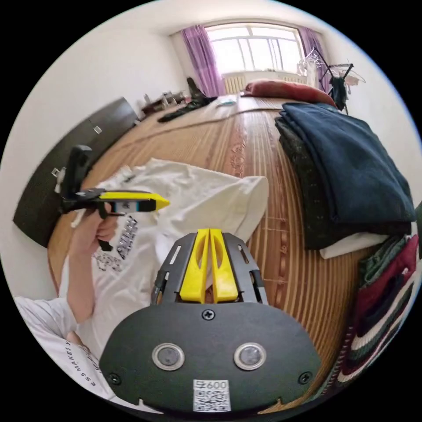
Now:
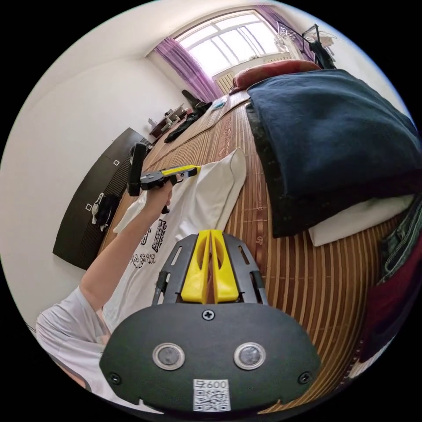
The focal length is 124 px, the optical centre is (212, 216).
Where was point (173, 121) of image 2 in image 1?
[169, 103]
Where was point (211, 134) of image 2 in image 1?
[217, 126]
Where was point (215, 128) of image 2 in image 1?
[223, 122]
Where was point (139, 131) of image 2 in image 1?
[131, 104]
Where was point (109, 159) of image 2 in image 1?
[91, 124]
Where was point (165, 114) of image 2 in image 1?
[163, 94]
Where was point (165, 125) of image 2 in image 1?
[160, 105]
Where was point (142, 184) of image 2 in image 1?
moved
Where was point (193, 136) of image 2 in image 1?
[194, 124]
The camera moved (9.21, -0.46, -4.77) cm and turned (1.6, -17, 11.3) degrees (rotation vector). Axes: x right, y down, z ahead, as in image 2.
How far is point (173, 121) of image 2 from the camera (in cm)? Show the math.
Same point in image 1: (169, 103)
Lens distortion: too large to triangulate
Depth by eye ≈ 172.9 cm
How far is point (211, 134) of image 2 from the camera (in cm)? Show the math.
Same point in image 1: (217, 126)
Lens distortion: too large to triangulate
Depth by eye ≈ 45.6 cm
